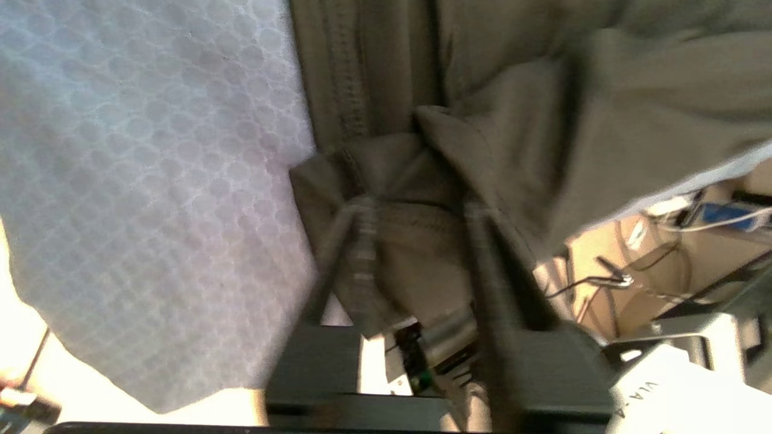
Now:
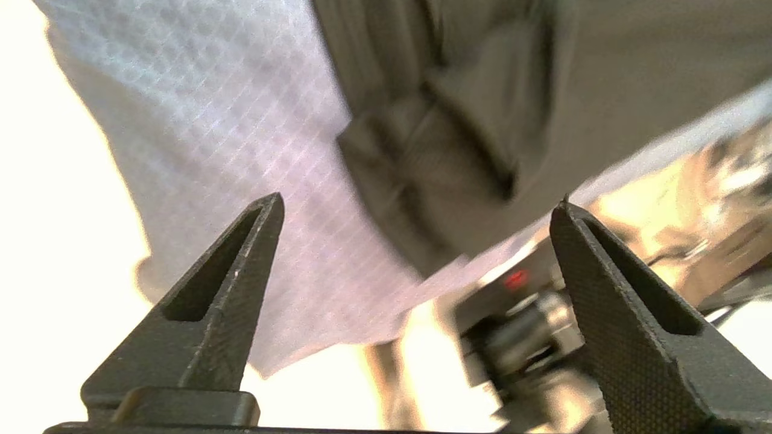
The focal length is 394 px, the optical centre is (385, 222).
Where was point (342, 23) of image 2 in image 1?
[322, 21]
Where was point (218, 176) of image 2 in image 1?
[117, 196]
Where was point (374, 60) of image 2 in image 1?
[357, 79]
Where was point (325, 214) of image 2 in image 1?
[263, 259]
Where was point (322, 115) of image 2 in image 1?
[276, 139]
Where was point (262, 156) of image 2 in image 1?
[184, 180]
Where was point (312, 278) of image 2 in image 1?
[234, 327]
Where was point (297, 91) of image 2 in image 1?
[245, 101]
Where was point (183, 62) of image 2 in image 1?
[77, 28]
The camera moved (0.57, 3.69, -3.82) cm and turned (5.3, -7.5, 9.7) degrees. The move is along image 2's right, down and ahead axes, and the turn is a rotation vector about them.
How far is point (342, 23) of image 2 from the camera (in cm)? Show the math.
In image 1: (322, 21)
Lens distortion: small
Corrected for the turn = (322, 21) rotated by (-5.3, 7.5, -9.7) degrees = (347, 76)
Parallax in y = 76 − 23 = 53 px
Pixels from centre = 76 − 222 = -146 px
Depth = (focal length × move down − pixels from centre × move ahead) ÷ parallax = (394 × 3.69 − (-146) × (-3.82)) ÷ 53 = (1453.86 − 557.72) ÷ 53 = 896.14 ÷ 53 = 16.9 cm
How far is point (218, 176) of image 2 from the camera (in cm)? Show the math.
In image 1: (117, 196)
Lens distortion: small
Corrected for the turn = (117, 196) rotated by (-5.3, 7.5, -9.7) degrees = (188, 271)
Parallax in y = 271 − 176 = 95 px
Pixels from centre = 271 − 222 = 49 px
Depth = (focal length × move down − pixels from centre × move ahead) ÷ parallax = (394 × 3.69 − 49 × (-3.82)) ÷ 95 = (1453.86 − (-187.18)) ÷ 95 = 1641.04 ÷ 95 = 17.3 cm
